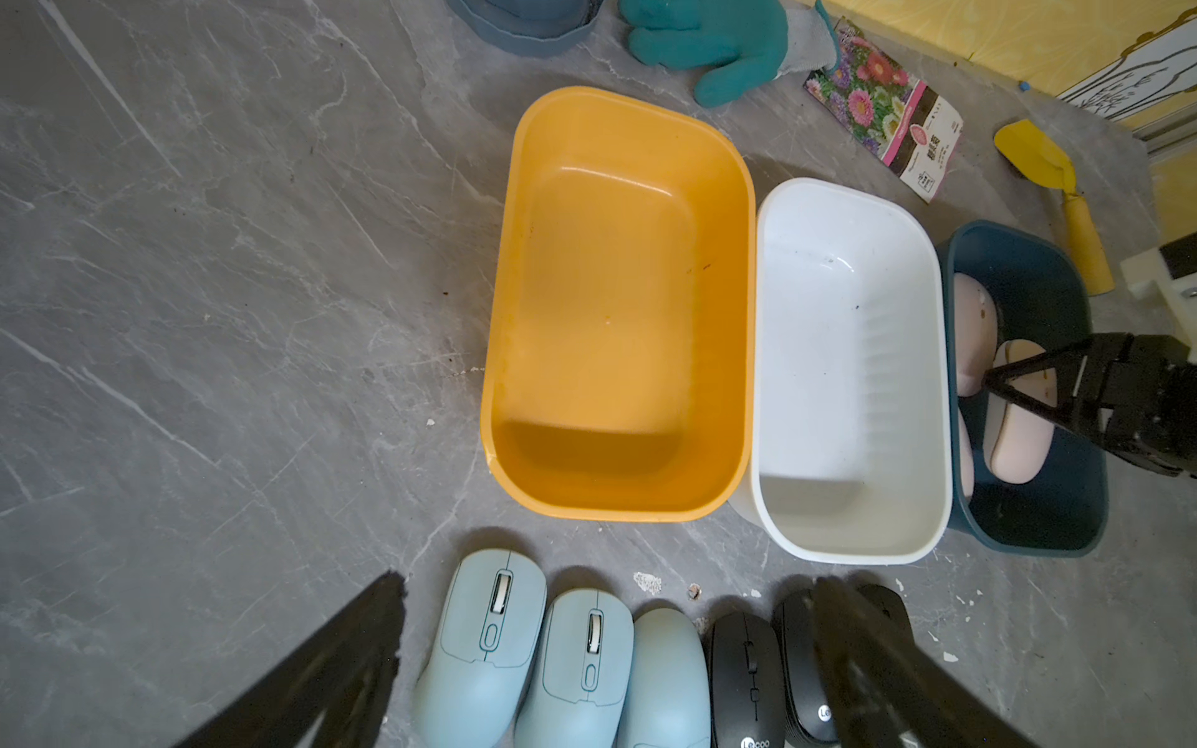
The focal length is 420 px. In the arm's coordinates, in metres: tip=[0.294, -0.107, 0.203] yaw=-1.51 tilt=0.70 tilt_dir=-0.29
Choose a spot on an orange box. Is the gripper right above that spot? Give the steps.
Orange box: pixel (617, 391)
Spot straight below the gripper: (532, 512)
Error right in the image ~ 0.066 m
Error up in the image ~ 0.069 m
Image right, in the arm's axes = (cos(yaw), sin(yaw)) = (cos(-1.51), sin(-1.51)) = (0.061, -0.998)
Image up, in the arm's axes = (-sin(yaw), cos(yaw)) = (0.998, 0.061)
Move = error right * image right + error up * image up = 0.066 * (0.061, -0.998) + 0.069 * (0.998, 0.061) = (0.073, -0.062) m
New position = tip + move = (0.294, -0.107) + (0.073, -0.062) = (0.367, -0.169) m
Length of the move = sqrt(0.073**2 + (-0.062)**2) = 0.096 m
Lined up (within 0.02 m)? 0.096 >= 0.02, so no
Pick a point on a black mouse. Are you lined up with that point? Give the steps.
Black mouse: pixel (745, 652)
Spot straight below the gripper: (532, 512)
Error right in the image ~ 0.152 m
Error up in the image ~ -0.098 m
Image right, in the arm's axes = (cos(yaw), sin(yaw)) = (cos(-1.51), sin(-1.51)) = (0.061, -0.998)
Image up, in the arm's axes = (-sin(yaw), cos(yaw)) = (0.998, 0.061)
Move = error right * image right + error up * image up = 0.152 * (0.061, -0.998) + (-0.098) * (0.998, 0.061) = (-0.089, -0.158) m
New position = tip + move = (0.294, -0.107) + (-0.089, -0.158) = (0.205, -0.265) m
Length of the move = sqrt((-0.089)**2 + (-0.158)**2) = 0.181 m
Lined up (within 0.02 m)? 0.181 >= 0.02, so no
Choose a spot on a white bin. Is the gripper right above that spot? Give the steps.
White bin: pixel (845, 487)
Spot straight below the gripper: (532, 512)
Error right in the image ~ 0.263 m
Error up in the image ~ 0.000 m
Image right, in the arm's axes = (cos(yaw), sin(yaw)) = (cos(-1.51), sin(-1.51)) = (0.061, -0.998)
Image up, in the arm's axes = (-sin(yaw), cos(yaw)) = (0.998, 0.061)
Move = error right * image right + error up * image up = 0.263 * (0.061, -0.998) + 0.000 * (0.998, 0.061) = (0.016, -0.262) m
New position = tip + move = (0.294, -0.107) + (0.016, -0.262) = (0.310, -0.369) m
Length of the move = sqrt(0.016**2 + (-0.262)**2) = 0.262 m
Lined up (within 0.02 m)? 0.262 >= 0.02, so no
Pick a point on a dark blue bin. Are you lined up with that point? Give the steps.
Dark blue bin: pixel (1041, 518)
Spot straight below the gripper: (532, 512)
Error right in the image ~ 0.422 m
Error up in the image ~ -0.026 m
Image right, in the arm's axes = (cos(yaw), sin(yaw)) = (cos(-1.51), sin(-1.51)) = (0.061, -0.998)
Image up, in the arm's axes = (-sin(yaw), cos(yaw)) = (0.998, 0.061)
Move = error right * image right + error up * image up = 0.422 * (0.061, -0.998) + (-0.026) * (0.998, 0.061) = (0.000, -0.423) m
New position = tip + move = (0.294, -0.107) + (0.000, -0.423) = (0.294, -0.530) m
Length of the move = sqrt(0.000**2 + (-0.423)**2) = 0.423 m
Lined up (within 0.02 m)? 0.423 >= 0.02, so no
